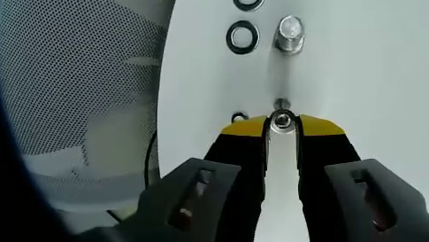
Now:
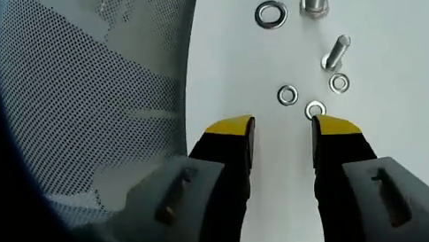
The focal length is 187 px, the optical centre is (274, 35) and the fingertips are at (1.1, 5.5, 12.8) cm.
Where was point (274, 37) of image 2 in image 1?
[241, 66]
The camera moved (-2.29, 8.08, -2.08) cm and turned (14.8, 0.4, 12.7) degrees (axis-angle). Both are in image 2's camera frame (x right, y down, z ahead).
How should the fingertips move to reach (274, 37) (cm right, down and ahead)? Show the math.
In image 1: (241, 66)
Lens distortion: small
With the camera's turn undone = (241, 66) rotated by (-14.8, -0.4, -12.7) degrees = (251, 126)
Shift in y = 126 − 37 = 89 px
Pixels from centre = 126 − 35 = 91 px
Depth = (focal length × move down − pixels from centre × move ahead) ÷ shift = (187 × 8.08 − 91 × (-2.08)) ÷ 89 = (1510.96 − (-189.28)) ÷ 89 = 1700.24 ÷ 89 = 19.1 cm
Right of the camera = (x − centre x) × depth ÷ focal length = (274 − 274) × 19.1 ÷ 187 = 0.0 cm
Down from the camera = (y − centre y) × depth ÷ focal length = (37 − 35) × 19.1 ÷ 187 = 0.2 cm
From the fingertips = (right, down, depth) − fingertips = (0.0, 0.2, 19.1) − (1.1, 5.5, 12.8) = (-1.1, -5.3, 6.3) cm
If I closed now, would that point be between the fingertips? no
